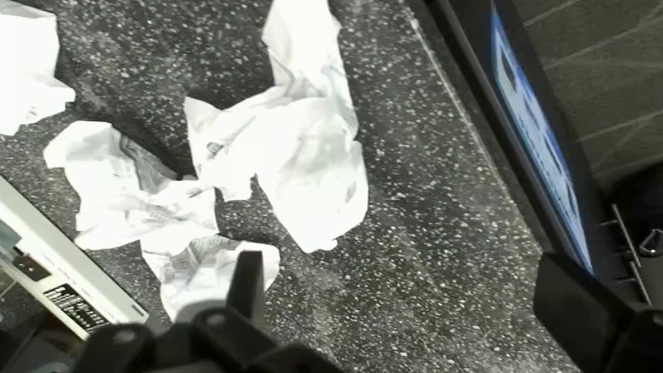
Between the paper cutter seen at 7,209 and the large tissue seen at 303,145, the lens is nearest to the large tissue.
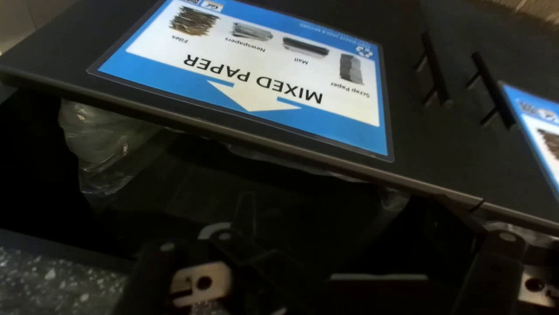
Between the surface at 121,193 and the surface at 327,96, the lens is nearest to the surface at 327,96.
